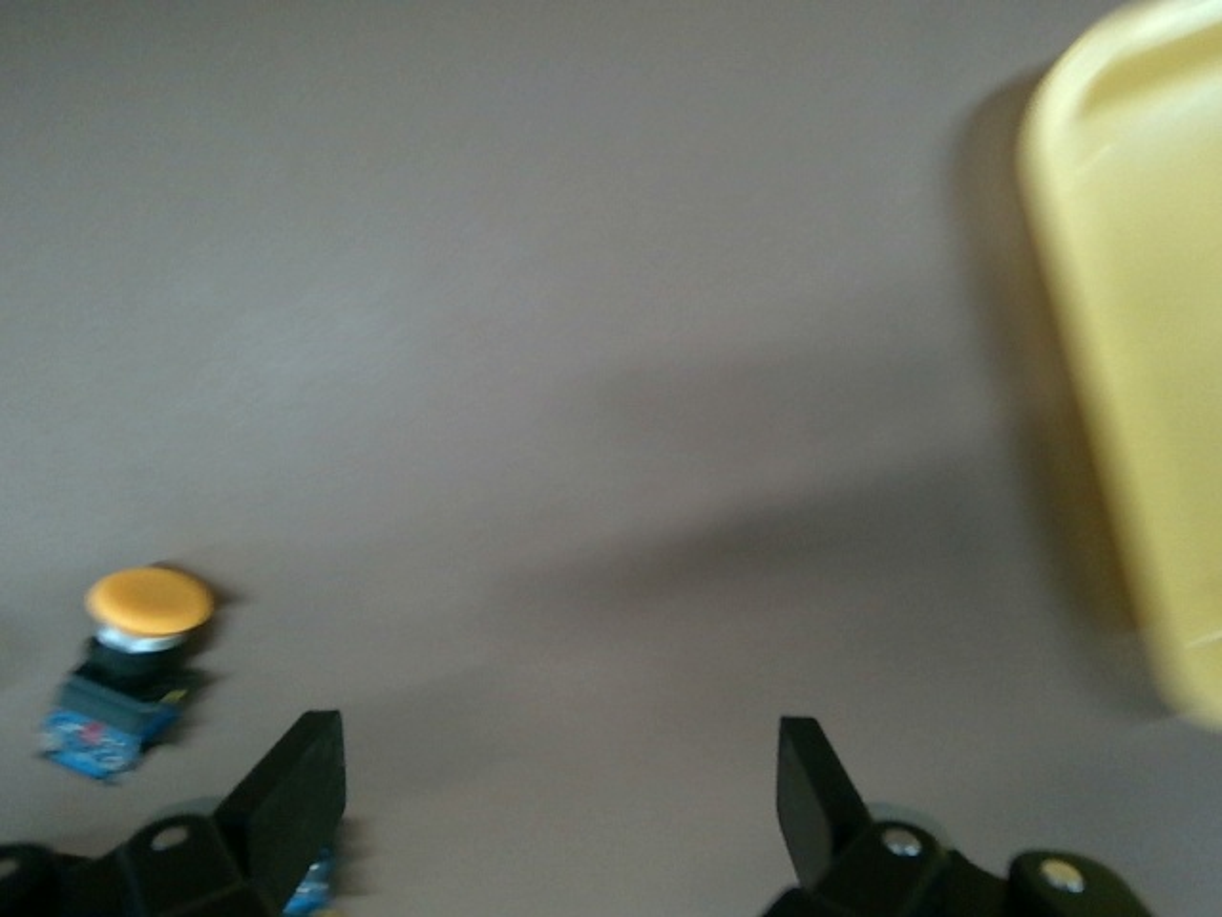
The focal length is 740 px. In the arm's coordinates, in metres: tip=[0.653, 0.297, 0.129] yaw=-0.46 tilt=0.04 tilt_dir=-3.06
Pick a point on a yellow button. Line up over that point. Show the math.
Yellow button: pixel (142, 600)
Where the gripper would land: (596, 563)
Error right in the picture ≈ -0.170 m
Error up in the picture ≈ -0.006 m
Picture right, in the arm's axes = (cos(yaw), sin(yaw)) = (cos(-0.46), sin(-0.46)) = (0.896, -0.444)
Picture up, in the arm's axes = (-sin(yaw), cos(yaw)) = (0.444, 0.896)
Move = error right × picture right + error up × picture up = -0.170 × (0.896, -0.444) + (-0.006) × (0.444, 0.896) = (-0.155, 0.070) m
Target = tip + move = (0.653, 0.297) + (-0.155, 0.070) = (0.498, 0.367) m
Distance to move = √((-0.155)² + 0.070²) = 0.170 m
Lined up before moving (within 0.02 m)? 0.170 ≥ 0.02, so no
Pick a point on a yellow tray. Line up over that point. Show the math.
Yellow tray: pixel (1121, 128)
Where the gripper would land: (596, 563)
Error right in the picture ≈ 0.196 m
Error up in the picture ≈ 0.164 m
Picture right, in the arm's axes = (cos(yaw), sin(yaw)) = (cos(-0.46), sin(-0.46)) = (0.896, -0.444)
Picture up, in the arm's axes = (-sin(yaw), cos(yaw)) = (0.444, 0.896)
Move = error right × picture right + error up × picture up = 0.196 × (0.896, -0.444) + 0.164 × (0.444, 0.896) = (0.248, 0.060) m
Target = tip + move = (0.653, 0.297) + (0.248, 0.060) = (0.901, 0.357) m
Distance to move = √(0.248² + 0.060²) = 0.255 m
Lined up before moving (within 0.02 m)? 0.255 ≥ 0.02, so no
